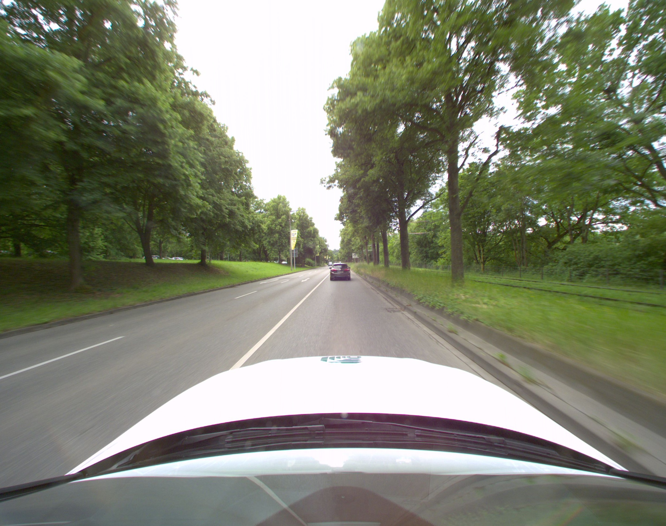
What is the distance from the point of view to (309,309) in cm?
828

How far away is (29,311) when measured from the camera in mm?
7981

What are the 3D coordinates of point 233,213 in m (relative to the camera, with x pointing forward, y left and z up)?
(22.20, 9.27, 4.21)

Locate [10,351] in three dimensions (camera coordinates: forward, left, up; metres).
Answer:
(4.85, 6.37, -1.73)

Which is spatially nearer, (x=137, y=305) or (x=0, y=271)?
(x=137, y=305)

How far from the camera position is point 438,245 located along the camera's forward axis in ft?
166

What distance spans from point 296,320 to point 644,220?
68.9ft

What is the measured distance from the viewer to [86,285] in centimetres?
1104

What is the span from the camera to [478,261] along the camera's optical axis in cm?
3598

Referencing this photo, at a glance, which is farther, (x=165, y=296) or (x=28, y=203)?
(x=165, y=296)

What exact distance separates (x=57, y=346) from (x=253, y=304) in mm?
4997

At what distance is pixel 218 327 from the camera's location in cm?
603

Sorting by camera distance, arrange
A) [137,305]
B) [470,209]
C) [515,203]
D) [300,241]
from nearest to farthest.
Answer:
1. [515,203]
2. [137,305]
3. [470,209]
4. [300,241]

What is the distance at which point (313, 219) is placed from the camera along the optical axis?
7099 cm

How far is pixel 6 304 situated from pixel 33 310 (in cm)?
145

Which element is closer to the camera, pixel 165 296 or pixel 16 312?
pixel 16 312

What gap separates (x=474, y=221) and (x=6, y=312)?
3759 centimetres

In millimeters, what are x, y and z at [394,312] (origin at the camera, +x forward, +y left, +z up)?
(7691, -1740, -1540)

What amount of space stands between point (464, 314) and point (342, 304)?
15.0ft

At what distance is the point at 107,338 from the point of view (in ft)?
18.1

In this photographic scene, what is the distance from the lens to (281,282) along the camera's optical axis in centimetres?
2029

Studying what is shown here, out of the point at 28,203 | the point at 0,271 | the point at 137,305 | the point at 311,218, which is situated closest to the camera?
the point at 28,203

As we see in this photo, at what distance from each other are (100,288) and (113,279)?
2266mm
